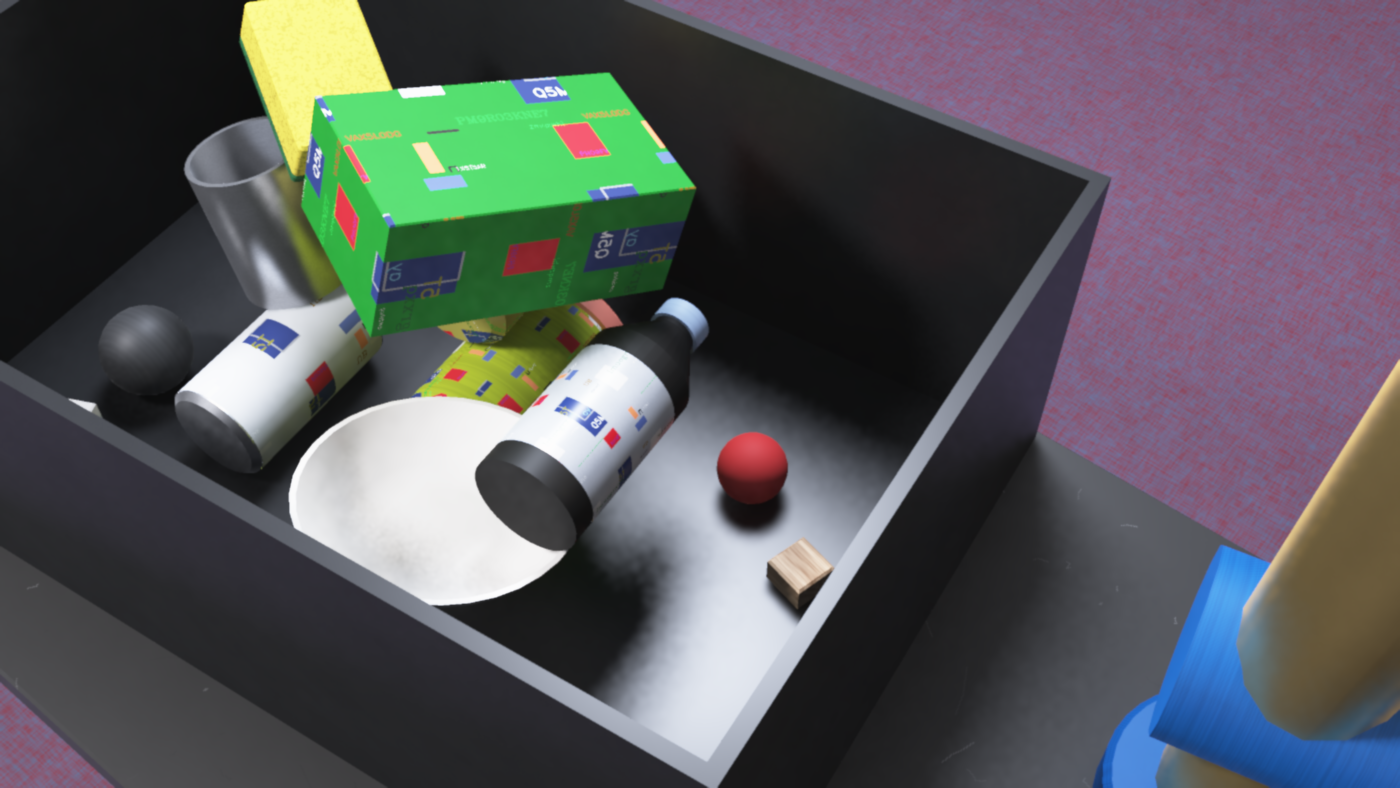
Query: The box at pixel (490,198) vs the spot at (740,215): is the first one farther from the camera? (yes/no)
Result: no
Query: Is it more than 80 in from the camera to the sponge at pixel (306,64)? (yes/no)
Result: no
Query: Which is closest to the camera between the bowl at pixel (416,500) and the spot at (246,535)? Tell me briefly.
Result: Should be the spot at (246,535).
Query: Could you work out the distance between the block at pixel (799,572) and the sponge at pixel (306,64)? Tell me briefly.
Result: 15.8 in
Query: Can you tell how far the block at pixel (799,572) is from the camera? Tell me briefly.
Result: Roughly 34.5 in from the viewpoint.
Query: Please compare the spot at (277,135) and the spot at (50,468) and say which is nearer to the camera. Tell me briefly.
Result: The spot at (50,468), it seems.
